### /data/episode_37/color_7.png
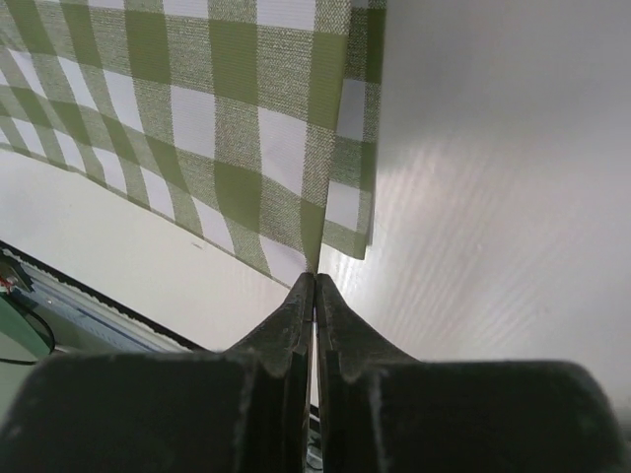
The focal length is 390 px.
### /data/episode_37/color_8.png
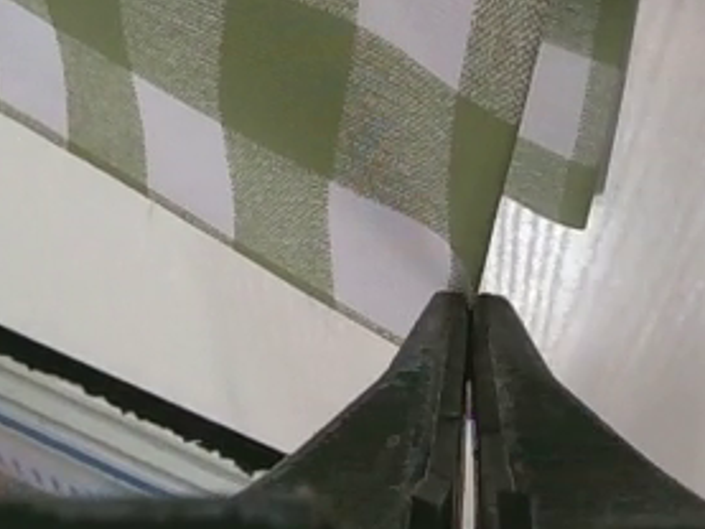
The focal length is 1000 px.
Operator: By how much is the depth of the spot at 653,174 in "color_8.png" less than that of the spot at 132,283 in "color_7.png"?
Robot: 184 mm
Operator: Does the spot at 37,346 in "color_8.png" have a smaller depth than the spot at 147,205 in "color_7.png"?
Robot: no
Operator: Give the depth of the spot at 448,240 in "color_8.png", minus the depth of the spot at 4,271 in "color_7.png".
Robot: -357 mm
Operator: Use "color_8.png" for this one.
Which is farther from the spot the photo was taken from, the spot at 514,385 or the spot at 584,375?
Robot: the spot at 584,375
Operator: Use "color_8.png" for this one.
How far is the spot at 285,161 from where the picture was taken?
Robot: 177 mm
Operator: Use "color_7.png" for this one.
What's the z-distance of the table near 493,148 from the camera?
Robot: 145 mm
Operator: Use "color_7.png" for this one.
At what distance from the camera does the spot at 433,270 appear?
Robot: 198 mm
